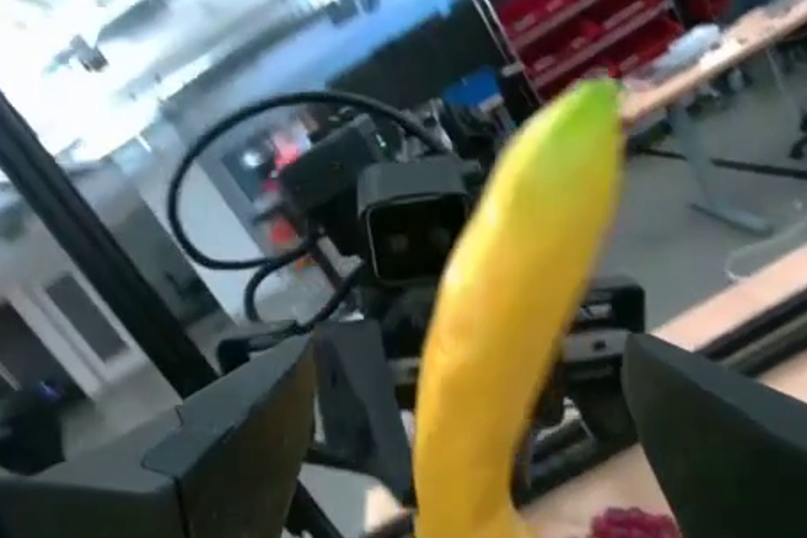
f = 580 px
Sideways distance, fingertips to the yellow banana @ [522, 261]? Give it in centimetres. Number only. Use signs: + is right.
1.9
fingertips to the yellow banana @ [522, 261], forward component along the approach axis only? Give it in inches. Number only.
1.8
